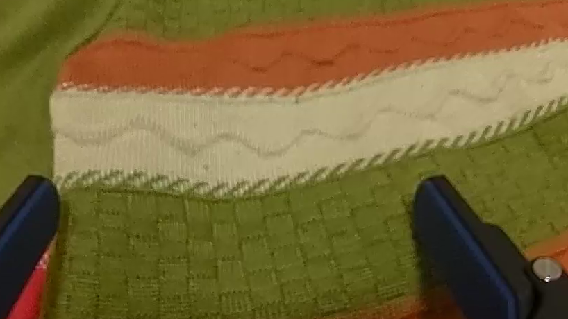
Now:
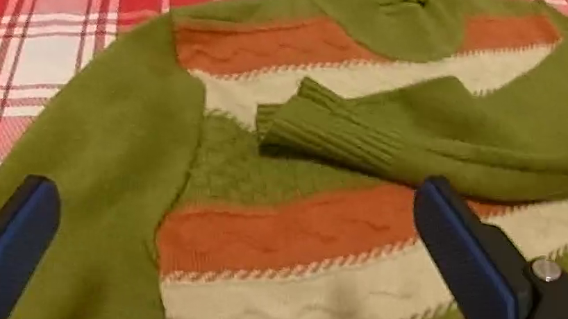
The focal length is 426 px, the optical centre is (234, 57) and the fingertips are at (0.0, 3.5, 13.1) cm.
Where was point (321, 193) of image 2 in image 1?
[256, 25]
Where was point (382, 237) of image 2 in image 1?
[324, 72]
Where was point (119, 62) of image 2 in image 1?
out of view
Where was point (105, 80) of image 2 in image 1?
out of view
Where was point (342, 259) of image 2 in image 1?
[271, 89]
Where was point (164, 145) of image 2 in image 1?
out of view
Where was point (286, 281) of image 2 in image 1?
[197, 106]
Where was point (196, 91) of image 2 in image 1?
out of view
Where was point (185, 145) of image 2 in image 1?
out of view
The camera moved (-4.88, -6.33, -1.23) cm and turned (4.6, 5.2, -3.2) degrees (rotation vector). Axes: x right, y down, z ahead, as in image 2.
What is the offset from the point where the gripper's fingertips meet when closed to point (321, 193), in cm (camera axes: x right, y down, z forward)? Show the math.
In image 1: (256, 25)
Lens distortion: small
Without the rotation = (256, 25) rotated by (-4.6, -5.2, 3.2) degrees = (218, 59)
Disparity in y = 59 - 193 = -134 px
Pixels from centre = 59 - 57 = 2 px
Depth = (focal length * move down - pixels from centre * move ahead) / disparity = (426 * (-6.33) - 2 * (-1.23)) / (-134) = (-2696.58 - (-2.46)) / (-134) = -2694.12 / (-134) = 20.1 cm
Right of the camera ≈ 4.4 cm
Down from the camera ≈ 6.8 cm
From the fingertips = (right, down, depth) - fingertips = (4.4, 6.8, 20.1) - (0.0, 3.5, 13.1) = (4.4, 3.3, 7.0) cm
Between the fingers? no
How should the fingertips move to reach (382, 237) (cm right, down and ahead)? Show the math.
In image 1: (324, 72)
Lens distortion: too large to triangulate
Depth by eye ≈ 17.5 cm
Right of the camera ≈ 6.9 cm
Down from the camera ≈ 8.3 cm
From the fingertips = (right, down, depth) - fingertips = (6.9, 8.3, 17.5) - (0.0, 3.5, 13.1) = (6.9, 4.8, 4.4) cm
Between the fingers? no
